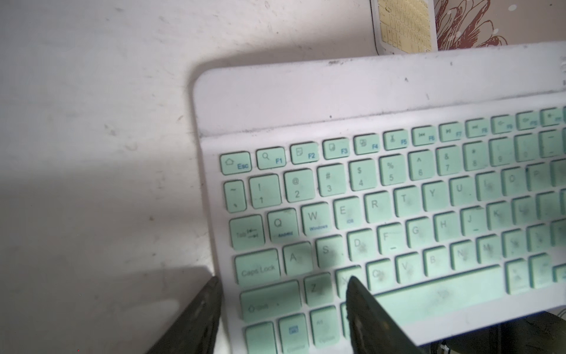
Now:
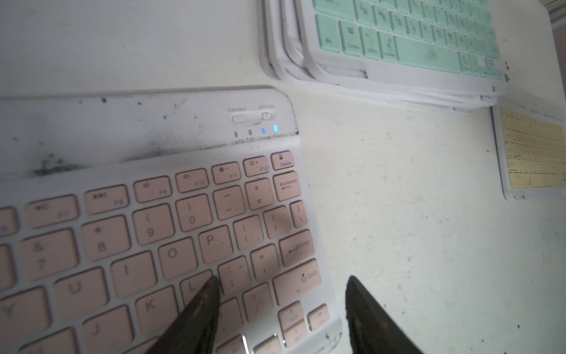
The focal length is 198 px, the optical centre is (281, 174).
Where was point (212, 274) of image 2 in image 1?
moved
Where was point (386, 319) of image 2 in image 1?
on the gripper
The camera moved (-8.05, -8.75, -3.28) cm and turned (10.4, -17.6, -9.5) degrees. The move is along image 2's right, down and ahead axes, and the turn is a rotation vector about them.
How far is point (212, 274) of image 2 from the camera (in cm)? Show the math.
Match in image 1: it moved, so can't triangulate
Estimated depth ≈ 8.5 cm
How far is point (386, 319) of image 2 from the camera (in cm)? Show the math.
Match in image 1: it moves with the camera, so can't triangulate
Estimated depth ≈ 6.9 cm
